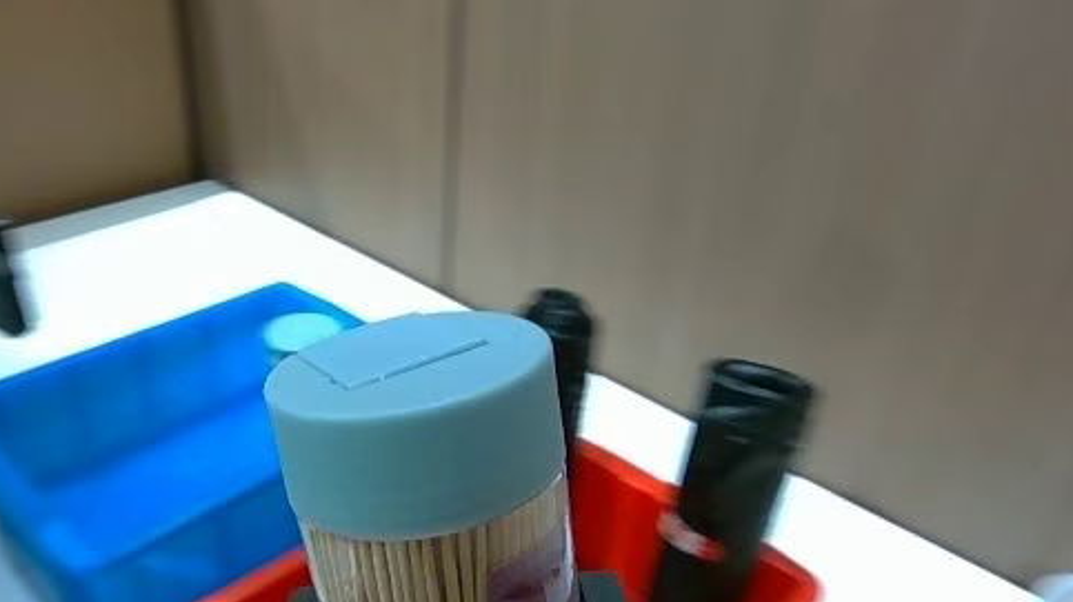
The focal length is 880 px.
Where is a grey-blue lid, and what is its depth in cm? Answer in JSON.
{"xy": [418, 427], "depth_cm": 11.8}
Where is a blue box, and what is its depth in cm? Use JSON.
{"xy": [125, 454], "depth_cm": 55.2}
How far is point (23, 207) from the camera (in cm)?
85.9
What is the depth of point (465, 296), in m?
0.747
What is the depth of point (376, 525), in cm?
12.3
